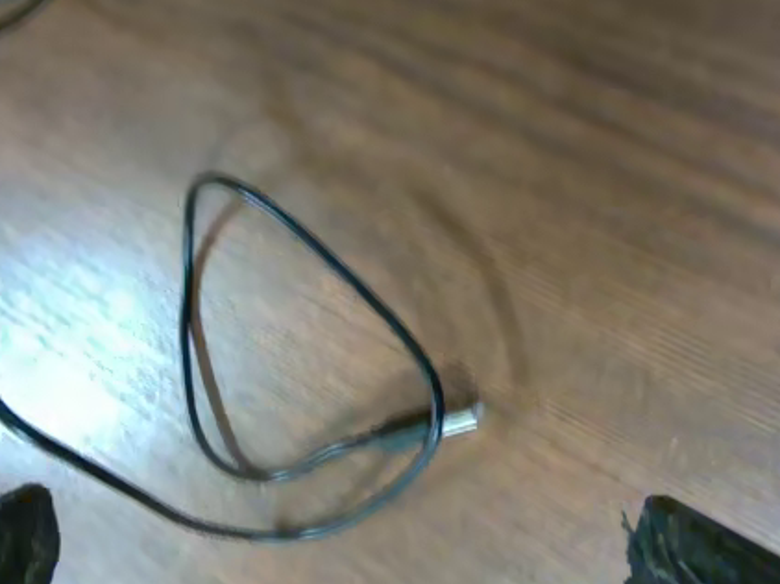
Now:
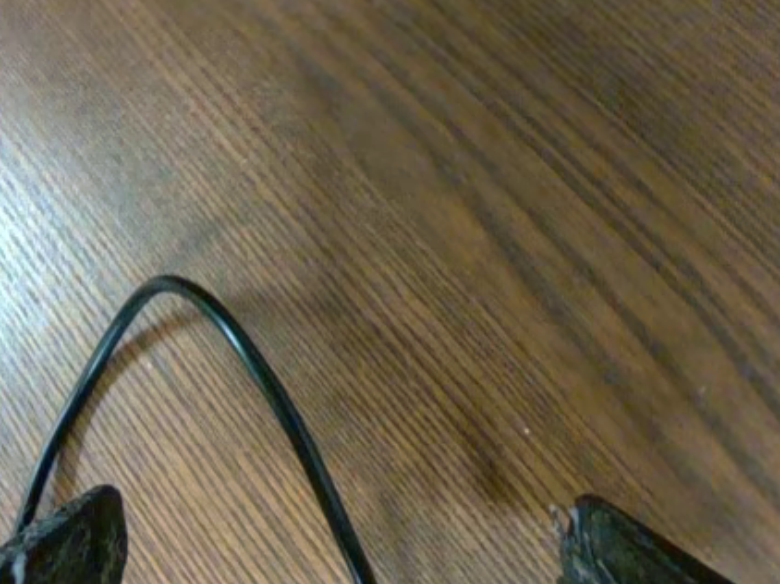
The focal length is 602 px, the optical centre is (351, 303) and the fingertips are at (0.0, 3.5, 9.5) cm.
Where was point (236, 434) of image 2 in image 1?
[284, 267]
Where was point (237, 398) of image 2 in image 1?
[277, 246]
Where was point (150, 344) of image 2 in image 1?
[214, 240]
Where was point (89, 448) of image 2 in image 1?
[205, 317]
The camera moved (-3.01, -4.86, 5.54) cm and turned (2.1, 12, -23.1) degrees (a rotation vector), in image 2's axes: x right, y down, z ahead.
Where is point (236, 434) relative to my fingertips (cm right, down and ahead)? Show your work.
Match in image 1: (284, 267)
Lens distortion: small
With the camera's turn undone = (284, 267) rotated by (-2.1, -12, 23.1) degrees = (171, 237)
Parallax in y = 237 - 434 = -197 px
Pixels from centre = 237 - 303 = -66 px
Depth = (focal length * move down - pixels from centre * move ahead) / parallax = (602 * (-4.86) - (-66) * 5.54) / (-197) = (-2925.72 - (-365.64)) / (-197) = -2560.08 / (-197) = 13.0 cm
Right of the camera = (x - centre x) * depth / focal length = (236 - 351) * 13.0 / 602 = -2.5 cm
Down from the camera = (y - centre y) * depth / focal length = (434 - 303) * 13.0 / 602 = 2.8 cm
Offset = (right, down, depth) - fingertips = (-2.5, 2.8, 13.0) - (0.0, 3.5, 9.5) = (-2.5, -0.7, 3.5) cm
Between the fingers? no
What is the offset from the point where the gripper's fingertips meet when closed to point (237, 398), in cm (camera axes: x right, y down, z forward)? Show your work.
Match in image 1: (277, 246)
Lens distortion: small
With the camera's turn undone = (277, 246) rotated by (-2.1, -12, 23.1) degrees = (173, 214)
Parallax in y = 214 - 398 = -184 px
Pixels from centre = 214 - 303 = -89 px
Depth = (focal length * move down - pixels from centre * move ahead) / parallax = (602 * (-4.86) - (-89) * 5.54) / (-184) = (-2925.72 - (-493.06)) / (-184) = -2432.66 / (-184) = 13.2 cm
Right of the camera = (x - centre x) * depth / focal length = (237 - 351) * 13.2 / 602 = -2.5 cm
Down from the camera = (y - centre y) * depth / focal length = (398 - 303) * 13.2 / 602 = 2.1 cm
Offset = (right, down, depth) - fingertips = (-2.5, 2.1, 13.2) - (0.0, 3.5, 9.5) = (-2.5, -1.4, 3.7) cm
Between the fingers? no
